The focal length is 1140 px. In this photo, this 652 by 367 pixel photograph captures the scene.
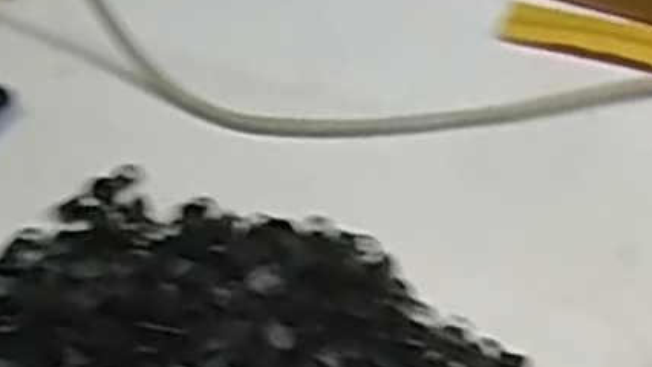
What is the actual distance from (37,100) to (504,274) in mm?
228

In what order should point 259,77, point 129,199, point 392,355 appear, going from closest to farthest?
point 392,355 < point 129,199 < point 259,77

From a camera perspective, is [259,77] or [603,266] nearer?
[603,266]

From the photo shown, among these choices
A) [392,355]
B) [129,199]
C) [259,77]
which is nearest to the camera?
[392,355]

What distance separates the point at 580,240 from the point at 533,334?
0.181 ft

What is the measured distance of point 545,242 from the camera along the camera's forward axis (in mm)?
488

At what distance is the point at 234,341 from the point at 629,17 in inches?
11.45

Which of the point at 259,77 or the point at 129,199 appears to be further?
the point at 259,77

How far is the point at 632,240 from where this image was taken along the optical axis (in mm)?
486

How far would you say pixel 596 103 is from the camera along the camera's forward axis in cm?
55.0

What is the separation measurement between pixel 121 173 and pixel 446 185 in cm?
14.4

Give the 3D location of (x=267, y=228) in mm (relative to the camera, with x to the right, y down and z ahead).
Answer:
(-25, 19, 481)

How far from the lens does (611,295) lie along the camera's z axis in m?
0.466

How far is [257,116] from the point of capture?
21.10 inches

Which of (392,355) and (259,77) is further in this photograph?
(259,77)

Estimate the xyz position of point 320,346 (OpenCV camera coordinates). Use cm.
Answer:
(-0.2, 6.0, 42.2)

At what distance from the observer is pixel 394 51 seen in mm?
570

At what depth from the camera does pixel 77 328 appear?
43.1 cm

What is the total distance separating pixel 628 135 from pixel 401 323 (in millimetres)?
156

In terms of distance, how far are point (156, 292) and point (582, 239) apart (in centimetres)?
18.2

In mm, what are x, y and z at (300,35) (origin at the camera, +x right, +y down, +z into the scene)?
(-13, -74, 576)

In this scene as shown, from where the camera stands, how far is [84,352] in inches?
16.80

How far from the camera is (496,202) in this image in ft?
1.655
